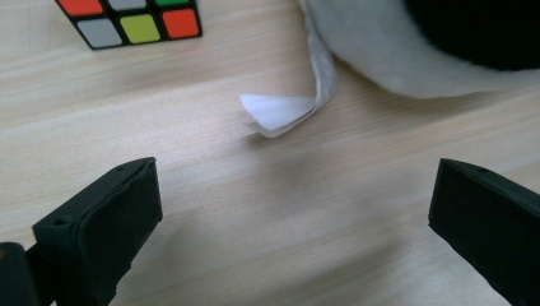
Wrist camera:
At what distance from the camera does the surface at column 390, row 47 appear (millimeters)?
90 mm.

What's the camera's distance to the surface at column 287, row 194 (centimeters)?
11.1 cm.

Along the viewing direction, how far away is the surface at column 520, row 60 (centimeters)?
7.7 cm.

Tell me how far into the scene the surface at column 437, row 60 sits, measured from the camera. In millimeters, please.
85 mm.

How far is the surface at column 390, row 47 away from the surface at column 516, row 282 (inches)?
2.8 in.

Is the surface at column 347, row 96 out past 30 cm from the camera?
No.

